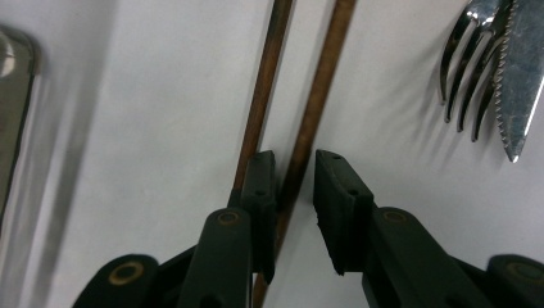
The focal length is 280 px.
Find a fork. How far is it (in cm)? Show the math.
Position in the image: (484, 13)
Endpoints: (445, 48), (486, 66)
Size in pixels = sqrt((486 - 445)^2 + (66 - 48)^2) = 45 px
Real size: about 1.5 cm
Depth = focal length * real size / size in pixels = 280 * 1.5 / 45 = 9.3 cm
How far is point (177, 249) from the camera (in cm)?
11.8
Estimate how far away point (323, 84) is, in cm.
10.4
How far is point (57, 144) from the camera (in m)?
0.115
